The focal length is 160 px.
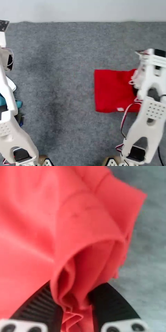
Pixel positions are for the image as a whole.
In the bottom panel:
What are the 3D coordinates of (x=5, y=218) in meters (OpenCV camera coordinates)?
(-0.049, -0.019, 0.101)

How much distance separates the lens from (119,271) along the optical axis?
125 millimetres

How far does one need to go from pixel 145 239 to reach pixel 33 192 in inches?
2.95

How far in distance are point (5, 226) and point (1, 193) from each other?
2.1cm

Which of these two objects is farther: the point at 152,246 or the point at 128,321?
the point at 152,246

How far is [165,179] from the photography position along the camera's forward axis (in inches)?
3.11

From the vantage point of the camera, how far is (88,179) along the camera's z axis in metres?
0.081

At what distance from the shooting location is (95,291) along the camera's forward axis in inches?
4.18

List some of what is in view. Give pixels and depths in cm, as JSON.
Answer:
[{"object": "red shirt", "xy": [28, 218], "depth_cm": 10.0}]

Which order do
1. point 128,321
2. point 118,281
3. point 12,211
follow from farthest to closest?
point 118,281, point 12,211, point 128,321

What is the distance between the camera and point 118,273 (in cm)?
12.7

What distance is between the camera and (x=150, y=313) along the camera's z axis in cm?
15.4

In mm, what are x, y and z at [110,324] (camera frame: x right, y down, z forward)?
(13, 37, 75)

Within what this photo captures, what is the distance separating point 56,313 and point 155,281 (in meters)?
0.083

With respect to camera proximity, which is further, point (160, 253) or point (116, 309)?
point (160, 253)

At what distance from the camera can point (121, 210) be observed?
85 millimetres

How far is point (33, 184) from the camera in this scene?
0.087 metres
